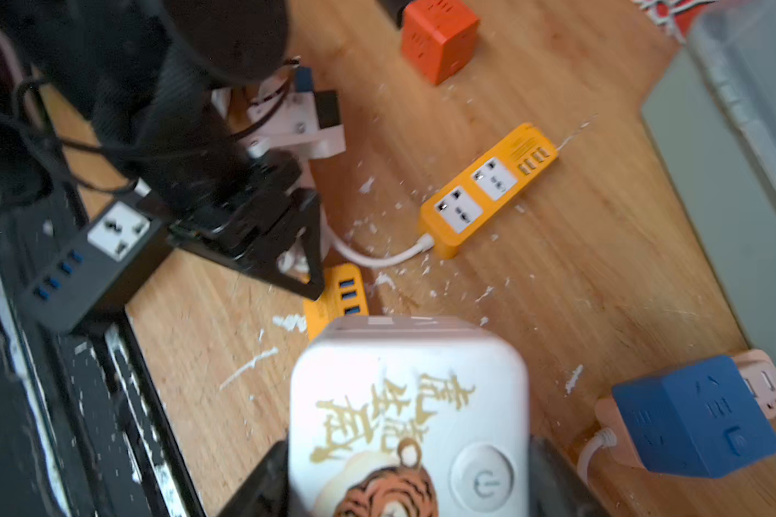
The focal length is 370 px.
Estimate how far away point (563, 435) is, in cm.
31.0
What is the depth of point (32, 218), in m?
0.320
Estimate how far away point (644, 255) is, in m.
0.382
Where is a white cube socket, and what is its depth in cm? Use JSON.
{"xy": [409, 383], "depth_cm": 8.2}
